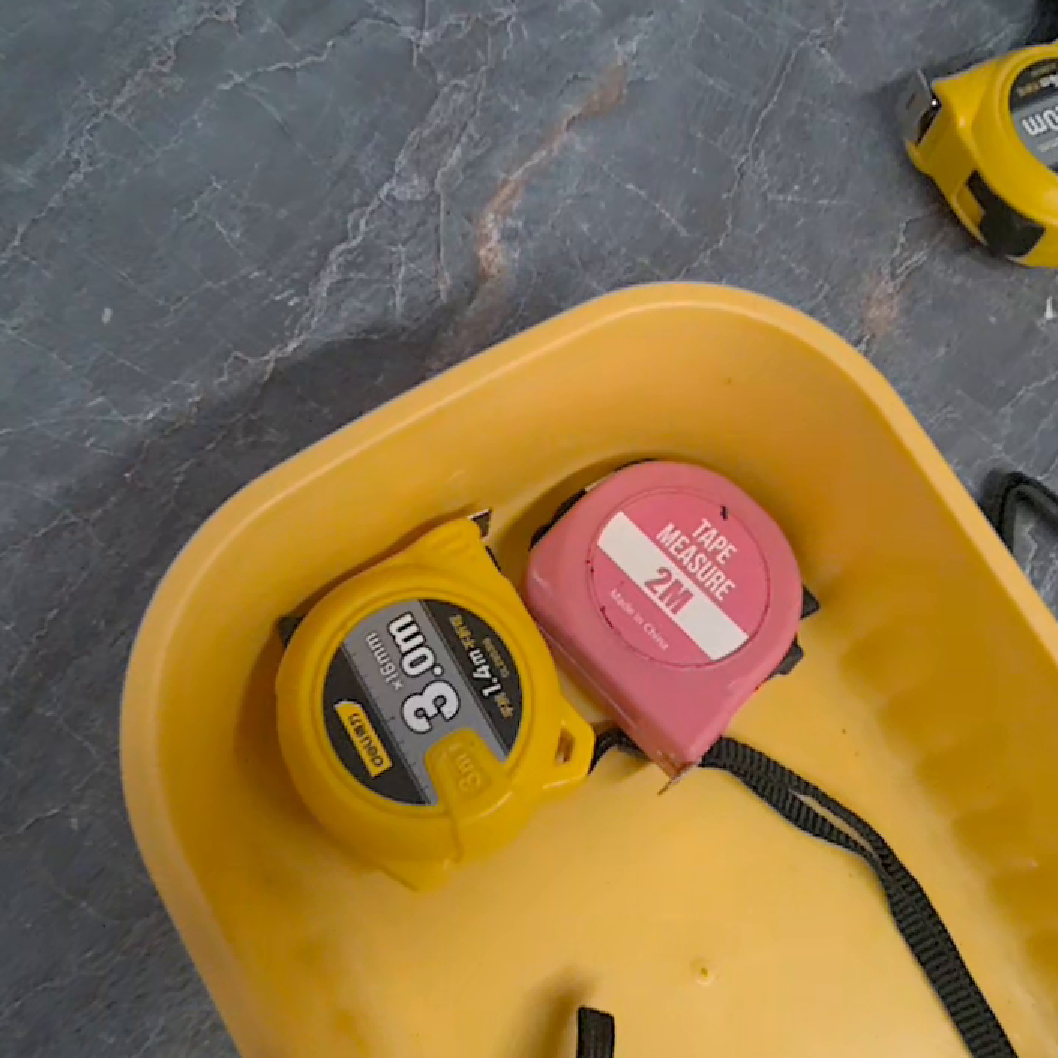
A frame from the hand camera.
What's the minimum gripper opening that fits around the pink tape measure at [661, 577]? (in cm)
approximately 5.8 cm

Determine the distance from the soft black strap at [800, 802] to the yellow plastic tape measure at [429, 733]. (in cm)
approximately 9.5 cm

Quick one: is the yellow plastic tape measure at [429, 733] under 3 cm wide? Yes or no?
no

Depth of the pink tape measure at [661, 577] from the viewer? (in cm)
approximately 23.1 cm

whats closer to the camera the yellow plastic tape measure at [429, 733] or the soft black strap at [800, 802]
the yellow plastic tape measure

